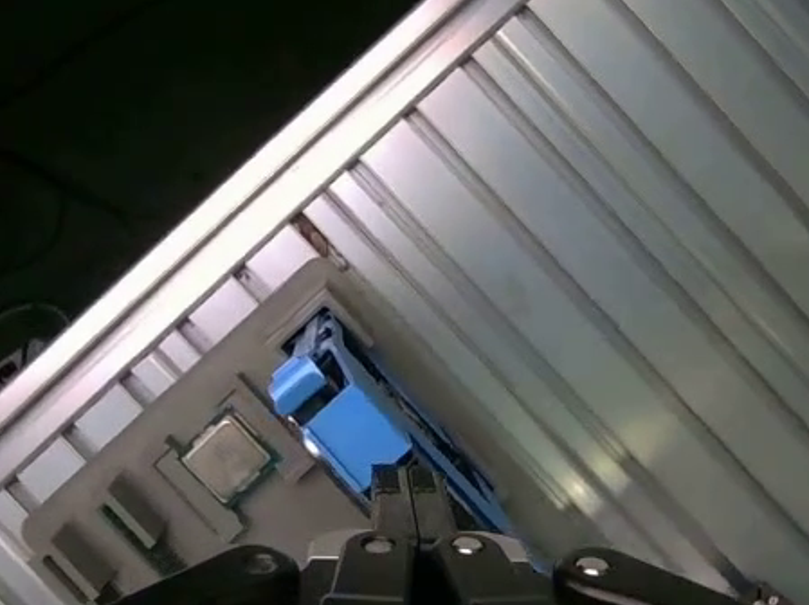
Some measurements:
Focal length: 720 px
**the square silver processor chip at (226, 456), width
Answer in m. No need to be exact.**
Around 0.03 meters

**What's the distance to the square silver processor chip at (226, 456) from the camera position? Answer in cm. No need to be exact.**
Around 34 centimeters

